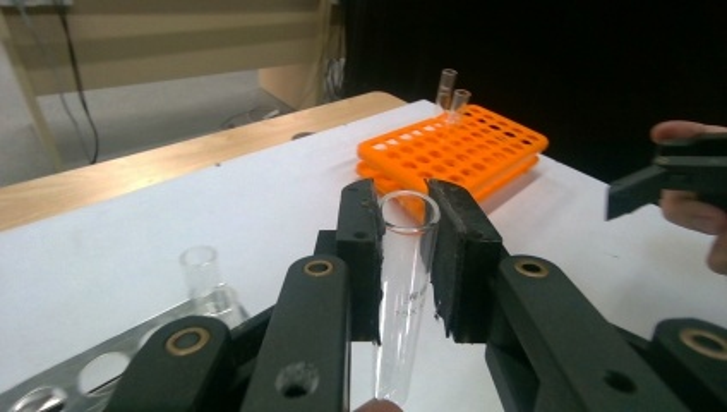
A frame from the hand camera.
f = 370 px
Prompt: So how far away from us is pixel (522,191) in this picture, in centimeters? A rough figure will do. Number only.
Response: 46

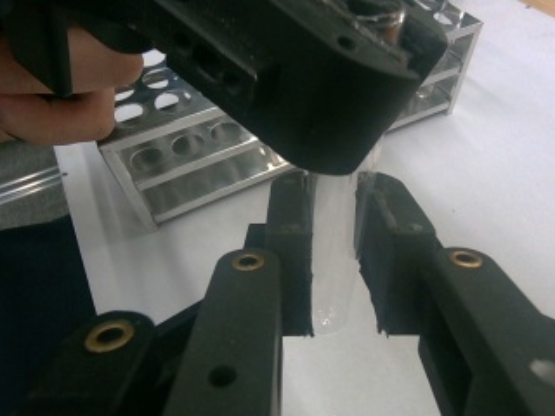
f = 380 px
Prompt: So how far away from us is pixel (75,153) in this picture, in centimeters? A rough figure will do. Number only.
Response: 29

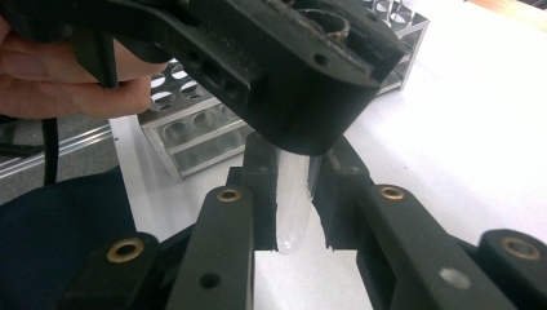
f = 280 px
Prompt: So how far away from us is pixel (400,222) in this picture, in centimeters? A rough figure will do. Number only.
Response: 6

